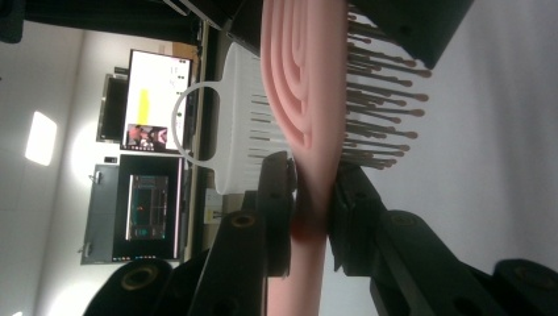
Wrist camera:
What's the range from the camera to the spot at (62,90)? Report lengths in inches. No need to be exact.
146 in

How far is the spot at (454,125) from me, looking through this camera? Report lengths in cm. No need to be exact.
14 cm

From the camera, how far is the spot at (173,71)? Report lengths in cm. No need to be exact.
174 cm

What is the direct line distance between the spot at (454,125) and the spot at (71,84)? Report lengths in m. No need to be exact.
4.69 m

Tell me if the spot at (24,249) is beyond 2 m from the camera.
Yes

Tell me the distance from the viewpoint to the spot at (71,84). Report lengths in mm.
3751 mm

